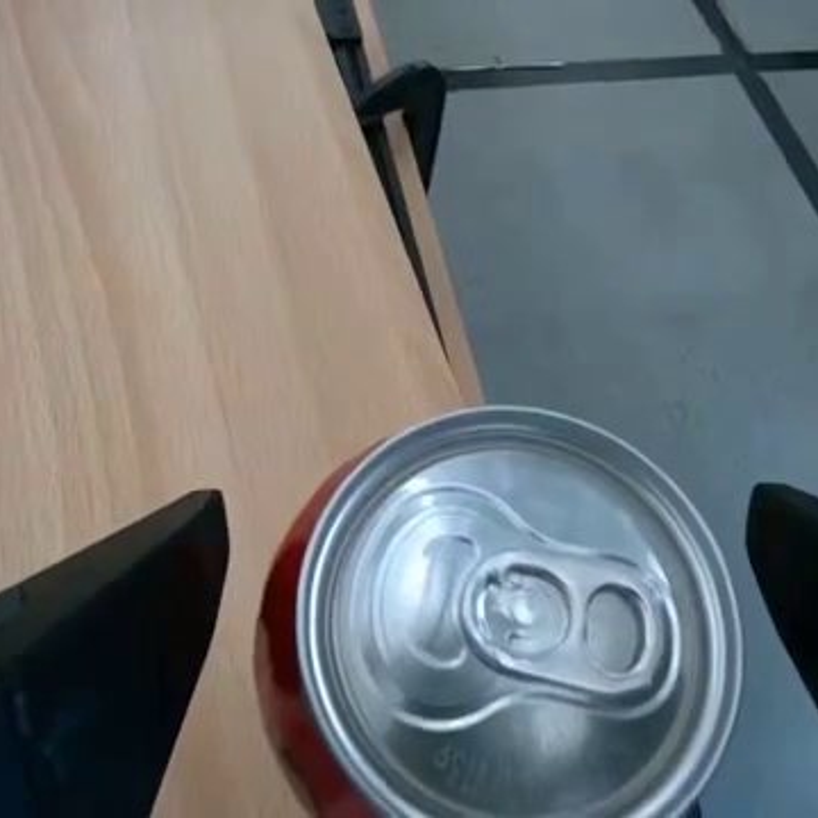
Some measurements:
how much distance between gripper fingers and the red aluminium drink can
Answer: 2.0cm.
